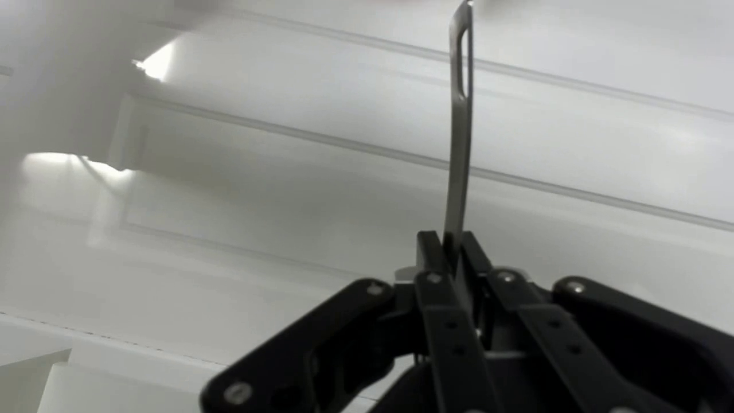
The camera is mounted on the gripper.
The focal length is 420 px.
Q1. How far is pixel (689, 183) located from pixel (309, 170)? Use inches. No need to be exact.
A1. 20 in

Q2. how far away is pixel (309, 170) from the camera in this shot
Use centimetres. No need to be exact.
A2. 57 cm or so.

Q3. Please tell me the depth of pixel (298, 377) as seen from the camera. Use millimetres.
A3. It's roughly 89 mm from the lens.

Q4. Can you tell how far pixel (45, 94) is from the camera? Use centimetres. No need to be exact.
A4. Approximately 58 cm.

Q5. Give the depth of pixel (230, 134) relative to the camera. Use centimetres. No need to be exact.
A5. That's 57 cm.

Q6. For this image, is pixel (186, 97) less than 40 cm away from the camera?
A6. no

